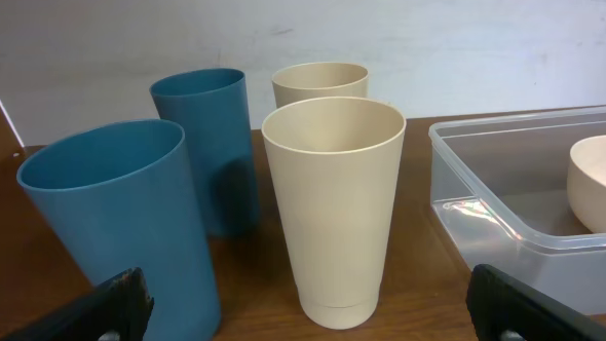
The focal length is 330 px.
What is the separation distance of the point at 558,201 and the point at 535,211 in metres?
0.037

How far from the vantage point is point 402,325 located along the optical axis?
267 mm

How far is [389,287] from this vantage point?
0.301m

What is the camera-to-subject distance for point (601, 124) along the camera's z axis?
35.6cm

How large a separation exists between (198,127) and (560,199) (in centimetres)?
41.0

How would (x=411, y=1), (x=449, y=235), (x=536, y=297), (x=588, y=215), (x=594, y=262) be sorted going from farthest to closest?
(x=411, y=1)
(x=449, y=235)
(x=588, y=215)
(x=594, y=262)
(x=536, y=297)

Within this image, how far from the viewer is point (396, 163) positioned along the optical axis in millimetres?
197

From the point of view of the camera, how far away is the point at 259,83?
1.935 feet

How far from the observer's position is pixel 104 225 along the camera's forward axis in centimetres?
17.7

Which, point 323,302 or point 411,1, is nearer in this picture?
point 323,302

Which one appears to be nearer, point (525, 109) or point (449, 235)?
point (449, 235)

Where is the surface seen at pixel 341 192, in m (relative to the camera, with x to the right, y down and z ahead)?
(0.022, 0.012, 0.187)

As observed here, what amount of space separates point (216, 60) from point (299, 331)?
0.459m

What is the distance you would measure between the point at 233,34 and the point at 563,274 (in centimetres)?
52.8

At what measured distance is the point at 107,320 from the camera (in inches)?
3.06

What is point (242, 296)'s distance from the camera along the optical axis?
307mm

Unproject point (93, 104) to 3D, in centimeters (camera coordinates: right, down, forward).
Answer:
(-37.8, -12.0, 60.8)

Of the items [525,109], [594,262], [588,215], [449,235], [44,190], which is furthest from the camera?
[525,109]

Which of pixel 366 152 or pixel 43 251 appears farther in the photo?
pixel 43 251

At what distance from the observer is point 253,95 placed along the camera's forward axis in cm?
60.1

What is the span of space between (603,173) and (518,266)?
8.47 inches

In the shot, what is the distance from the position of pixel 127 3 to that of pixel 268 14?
0.220 meters

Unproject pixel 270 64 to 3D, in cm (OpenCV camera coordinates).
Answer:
(-5.5, -18.3, 57.3)
